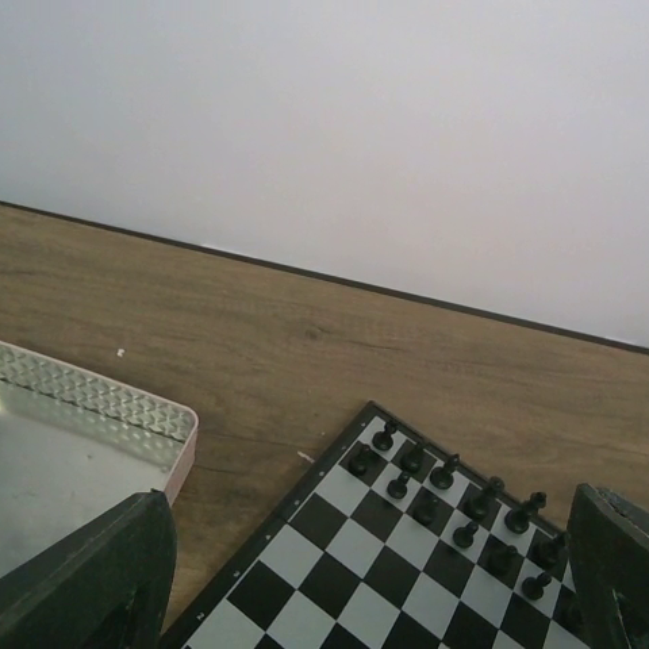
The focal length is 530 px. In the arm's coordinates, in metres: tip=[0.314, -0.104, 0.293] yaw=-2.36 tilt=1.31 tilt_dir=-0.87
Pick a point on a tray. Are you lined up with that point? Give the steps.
Tray: pixel (43, 442)
Spot straight below the gripper: below the image
Gap right in the image ≈ -0.157 m
Gap up in the image ≈ 0.178 m
Image right, in the arm's axes = (cos(yaw), sin(yaw)) = (cos(-2.36), sin(-2.36)) = (-0.710, -0.704)
Image up, in the arm's axes = (-sin(yaw), cos(yaw)) = (0.704, -0.710)
Move = gap right × image right + gap up × image up = -0.157 × (-0.710, -0.704) + 0.178 × (0.704, -0.710) = (0.237, -0.016) m
New position = tip + move = (0.314, -0.104) + (0.237, -0.016) = (0.551, -0.120) m
Distance to move = √(0.237² + (-0.016)²) = 0.238 m
Lined up (within 0.02 m)? 0.238 ≥ 0.02, so no
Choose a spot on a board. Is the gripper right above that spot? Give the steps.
Board: pixel (341, 568)
Spot straight below the gripper: below the image
Gap right in the image ≈ 0.060 m
Gap up in the image ≈ 0.116 m
Image right, in the arm's axes = (cos(yaw), sin(yaw)) = (cos(-2.36), sin(-2.36)) = (-0.710, -0.704)
Image up, in the arm's axes = (-sin(yaw), cos(yaw)) = (0.704, -0.710)
Move = gap right × image right + gap up × image up = 0.060 × (-0.710, -0.704) + 0.116 × (0.704, -0.710) = (0.039, -0.125) m
New position = tip + move = (0.314, -0.104) + (0.039, -0.125) = (0.353, -0.229) m
Distance to move = √(0.039² + (-0.125)²) = 0.131 m
Lined up (within 0.02 m)? 0.131 ≥ 0.02, so no
